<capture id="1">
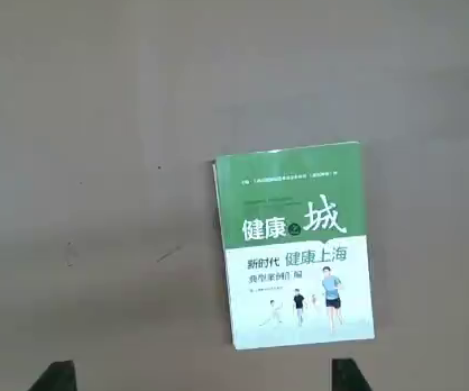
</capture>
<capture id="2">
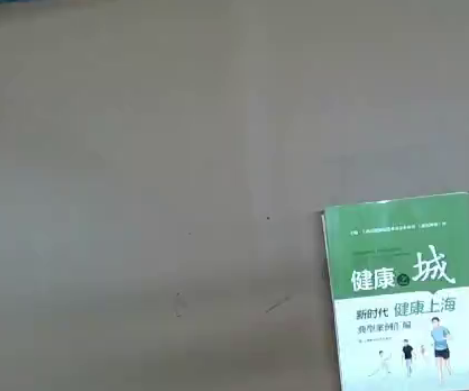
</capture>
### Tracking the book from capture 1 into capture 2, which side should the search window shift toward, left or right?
right

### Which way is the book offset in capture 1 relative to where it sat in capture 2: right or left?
left

